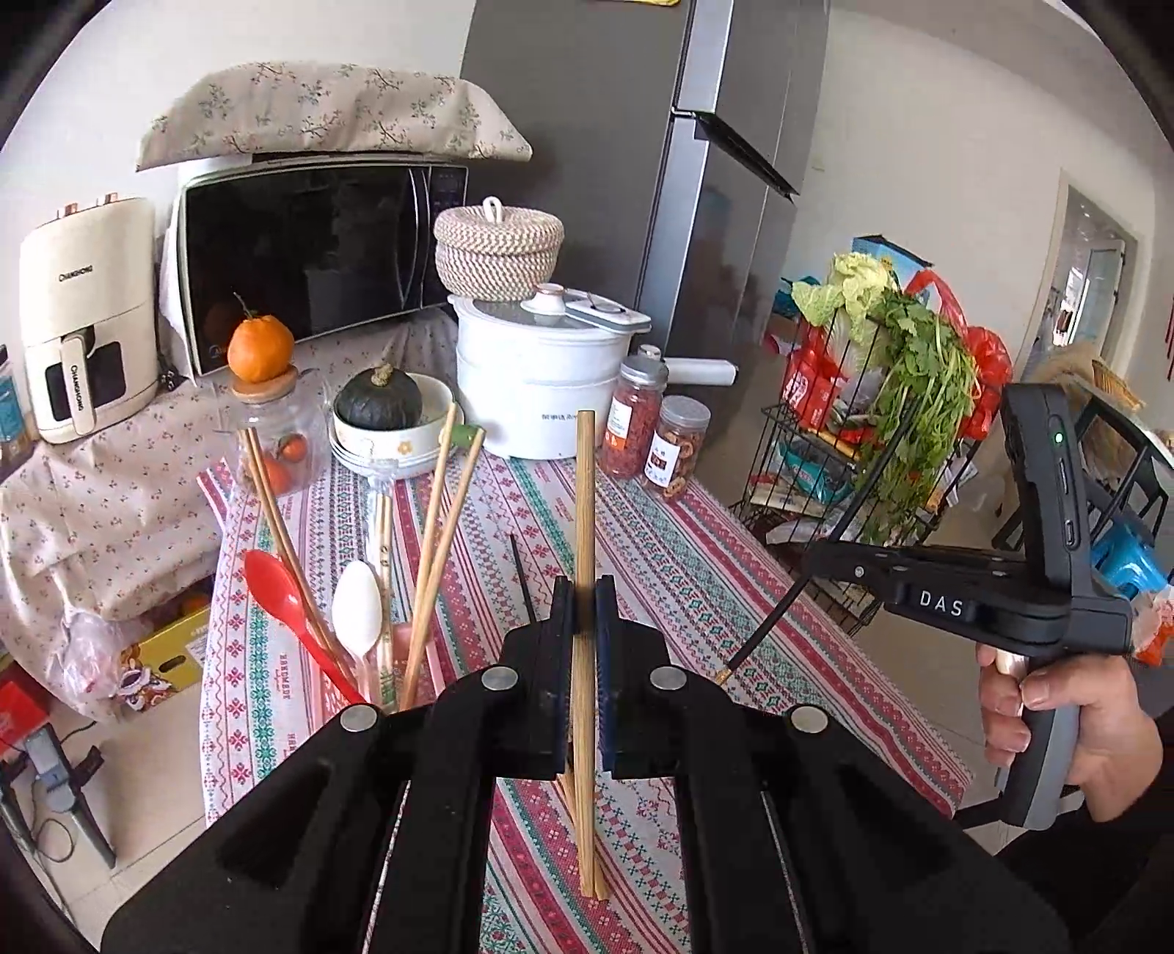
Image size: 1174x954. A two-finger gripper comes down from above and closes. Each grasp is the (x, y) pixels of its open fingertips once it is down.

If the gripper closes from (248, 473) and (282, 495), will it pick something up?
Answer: Yes

